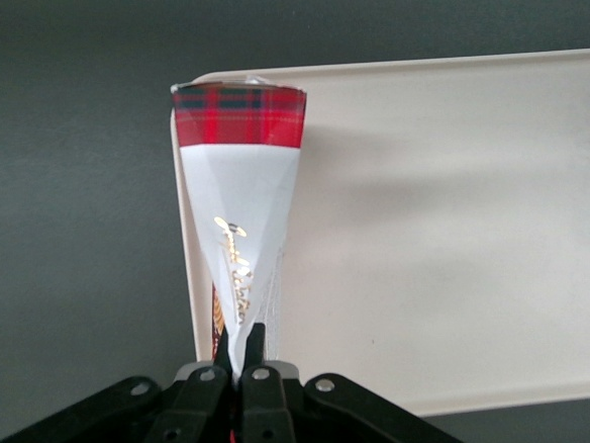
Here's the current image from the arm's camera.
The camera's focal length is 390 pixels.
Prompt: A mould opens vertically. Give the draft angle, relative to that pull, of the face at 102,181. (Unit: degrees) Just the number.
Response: 90

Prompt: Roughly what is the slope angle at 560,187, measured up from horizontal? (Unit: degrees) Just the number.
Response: 1

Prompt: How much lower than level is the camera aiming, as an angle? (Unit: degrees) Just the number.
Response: 79

